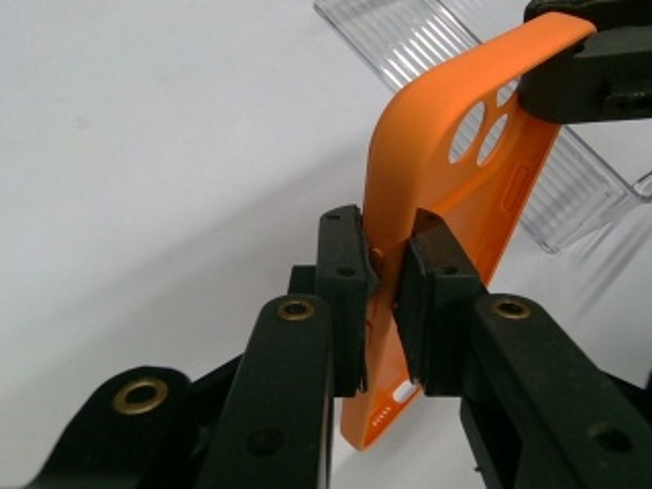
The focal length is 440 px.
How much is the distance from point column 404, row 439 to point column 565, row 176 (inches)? 8.6
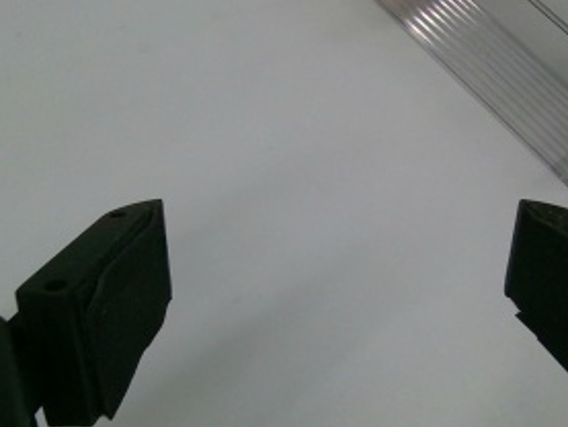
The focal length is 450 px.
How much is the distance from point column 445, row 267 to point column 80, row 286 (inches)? 8.1
